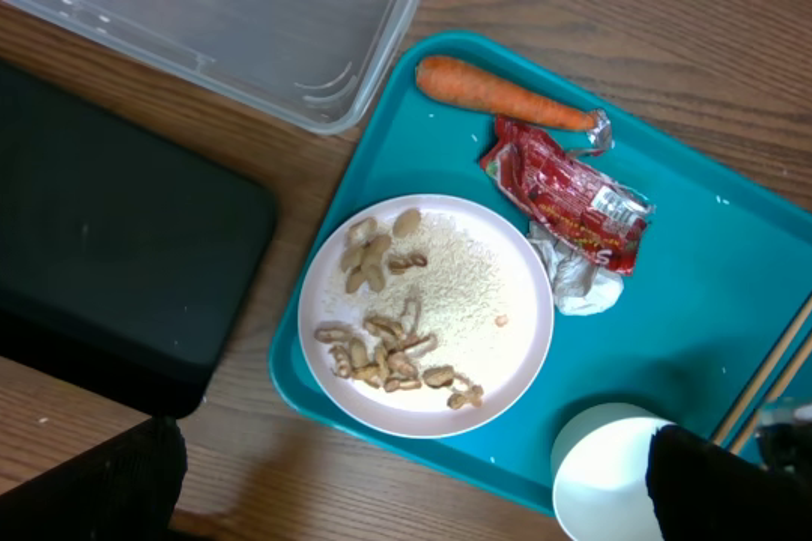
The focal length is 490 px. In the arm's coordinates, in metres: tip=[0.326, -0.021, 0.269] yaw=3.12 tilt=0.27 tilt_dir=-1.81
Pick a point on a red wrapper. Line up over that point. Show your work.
Red wrapper: at (569, 196)
Where the gripper would land: (394, 246)
Offset right in the image ≈ 0.122 m
Offset up in the image ≈ 0.039 m
Image right, in the arm's axes = (cos(yaw), sin(yaw)) = (cos(3.12), sin(3.12)) = (-1.000, 0.022)
Image up, in the arm's axes = (-sin(yaw), cos(yaw)) = (-0.022, -1.000)
Move = offset right · image right + offset up · image up = 0.122 · (-1.000, 0.022) + 0.039 · (-0.022, -1.000) = (-0.123, -0.036) m
Target = tip + move = (0.326, -0.021) + (-0.123, -0.036) = (0.203, -0.057) m
Distance to move = √((-0.123)² + (-0.036)²) = 0.128 m
Lined up to begin with (within 0.02 m)? 0.128 ≥ 0.02, so no
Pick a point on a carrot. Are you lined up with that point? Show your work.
Carrot: at (454, 81)
Where the gripper would land: (394, 246)
Offset right in the image ≈ 0.038 m
Offset up in the image ≈ 0.112 m
Image right, in the arm's axes = (cos(yaw), sin(yaw)) = (cos(3.12), sin(3.12)) = (-1.000, 0.022)
Image up, in the arm's axes = (-sin(yaw), cos(yaw)) = (-0.022, -1.000)
Move = offset right · image right + offset up · image up = 0.038 · (-1.000, 0.022) + 0.112 · (-0.022, -1.000) = (-0.040, -0.111) m
Target = tip + move = (0.326, -0.021) + (-0.040, -0.111) = (0.286, -0.132) m
Distance to move = √((-0.040)² + (-0.111)²) = 0.118 m
Lined up (within 0.02 m)? 0.118 ≥ 0.02, so no
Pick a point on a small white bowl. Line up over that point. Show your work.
Small white bowl: at (602, 445)
Where the gripper would land: (394, 246)
Offset right in the image ≈ 0.170 m
Offset up in the image ≈ -0.163 m
Image right, in the arm's axes = (cos(yaw), sin(yaw)) = (cos(3.12), sin(3.12)) = (-1.000, 0.022)
Image up, in the arm's axes = (-sin(yaw), cos(yaw)) = (-0.022, -1.000)
Move = offset right · image right + offset up · image up = 0.170 · (-1.000, 0.022) + (-0.163) · (-0.022, -1.000) = (-0.166, 0.167) m
Target = tip + move = (0.326, -0.021) + (-0.166, 0.167) = (0.160, 0.146) m
Distance to move = √((-0.166)² + 0.167²) = 0.235 m
Lined up to begin with (within 0.02 m)? 0.235 ≥ 0.02, so no
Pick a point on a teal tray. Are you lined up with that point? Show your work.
Teal tray: at (739, 253)
Where the gripper would land: (394, 246)
Offset right in the image ≈ 0.267 m
Offset up in the image ≈ -0.003 m
Image right, in the arm's axes = (cos(yaw), sin(yaw)) = (cos(3.12), sin(3.12)) = (-1.000, 0.022)
Image up, in the arm's axes = (-sin(yaw), cos(yaw)) = (-0.022, -1.000)
Move = offset right · image right + offset up · image up = 0.267 · (-1.000, 0.022) + (-0.003) · (-0.022, -1.000) = (-0.267, 0.009) m
Target = tip + move = (0.326, -0.021) + (-0.267, 0.009) = (0.059, -0.012) m
Distance to move = √((-0.267)² + 0.009²) = 0.267 m
Lined up (within 0.02 m)? 0.267 ≥ 0.02, so no
